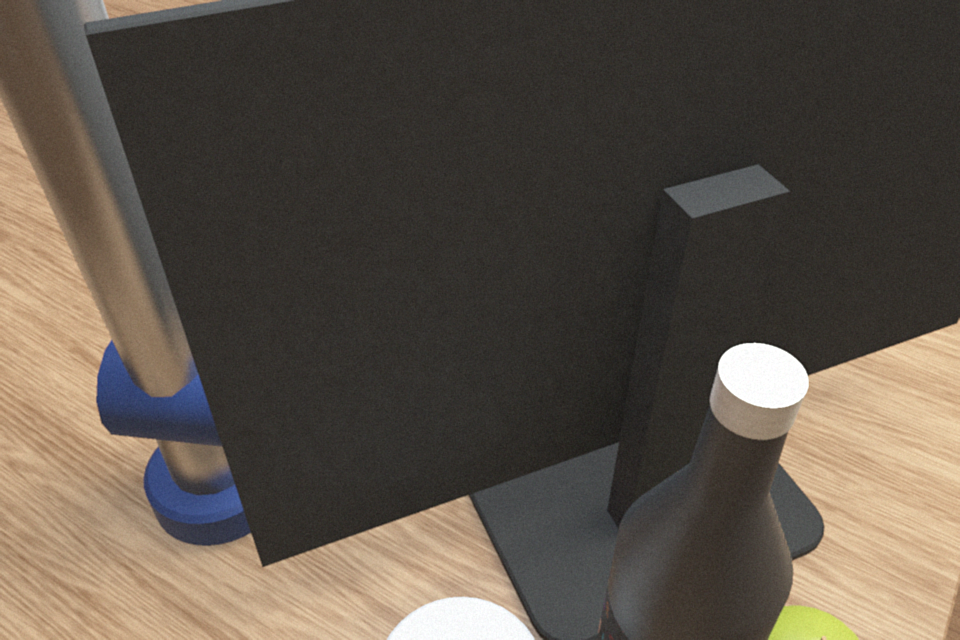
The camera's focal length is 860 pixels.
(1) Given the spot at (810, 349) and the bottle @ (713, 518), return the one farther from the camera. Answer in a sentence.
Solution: Comparing how far the spot at (810, 349) and the bottle @ (713, 518) are from the camera, the farther is the spot at (810, 349).
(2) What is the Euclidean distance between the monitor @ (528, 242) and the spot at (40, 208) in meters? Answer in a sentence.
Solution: The Euclidean distance from the monitor @ (528, 242) to the spot at (40, 208) measures 0.670 m.
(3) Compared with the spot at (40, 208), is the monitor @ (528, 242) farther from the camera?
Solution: no
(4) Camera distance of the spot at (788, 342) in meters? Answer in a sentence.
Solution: The distance from the camera to the spot at (788, 342) is 0.554 m.
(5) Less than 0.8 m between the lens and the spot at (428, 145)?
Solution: yes
